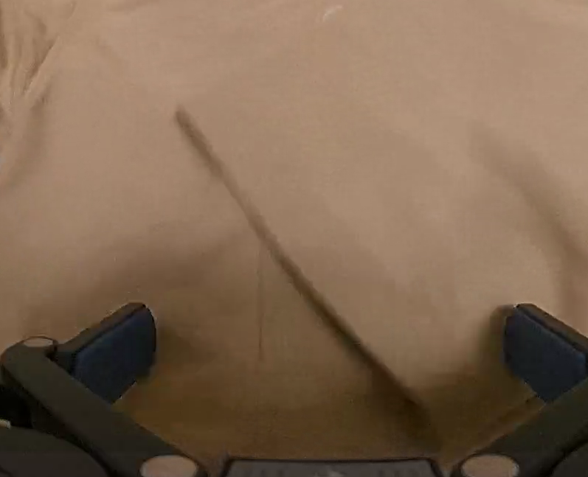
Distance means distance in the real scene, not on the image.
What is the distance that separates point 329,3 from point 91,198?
0.130 meters

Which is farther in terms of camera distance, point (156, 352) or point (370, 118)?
point (370, 118)

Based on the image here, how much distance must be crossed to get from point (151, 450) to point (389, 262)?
0.113 meters

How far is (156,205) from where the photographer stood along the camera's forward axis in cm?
17.9

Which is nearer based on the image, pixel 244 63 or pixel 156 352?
pixel 156 352

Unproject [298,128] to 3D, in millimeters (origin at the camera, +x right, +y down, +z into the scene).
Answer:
(1, -39, 193)

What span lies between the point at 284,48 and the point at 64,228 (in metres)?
0.111

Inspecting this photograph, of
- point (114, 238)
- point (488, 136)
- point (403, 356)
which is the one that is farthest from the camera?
point (488, 136)

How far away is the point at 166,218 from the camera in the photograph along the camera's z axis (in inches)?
6.96

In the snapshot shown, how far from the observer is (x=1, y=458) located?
6.0 cm

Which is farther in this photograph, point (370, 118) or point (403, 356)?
point (370, 118)

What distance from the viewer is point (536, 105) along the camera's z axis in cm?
20.1

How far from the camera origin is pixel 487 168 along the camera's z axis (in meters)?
0.187

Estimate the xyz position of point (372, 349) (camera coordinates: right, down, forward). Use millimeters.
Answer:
(22, 32, 153)

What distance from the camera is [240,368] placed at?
0.493 ft

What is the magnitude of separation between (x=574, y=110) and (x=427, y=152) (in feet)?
0.236

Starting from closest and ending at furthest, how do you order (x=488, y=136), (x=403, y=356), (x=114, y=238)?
1. (x=403, y=356)
2. (x=114, y=238)
3. (x=488, y=136)

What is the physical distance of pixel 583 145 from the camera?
19.2 centimetres

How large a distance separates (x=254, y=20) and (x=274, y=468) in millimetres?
196

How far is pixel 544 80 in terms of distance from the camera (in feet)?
0.679

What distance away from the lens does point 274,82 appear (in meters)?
0.203

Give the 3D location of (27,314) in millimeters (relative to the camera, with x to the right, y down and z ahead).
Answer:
(-84, 26, 159)

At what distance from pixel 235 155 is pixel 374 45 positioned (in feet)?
0.253
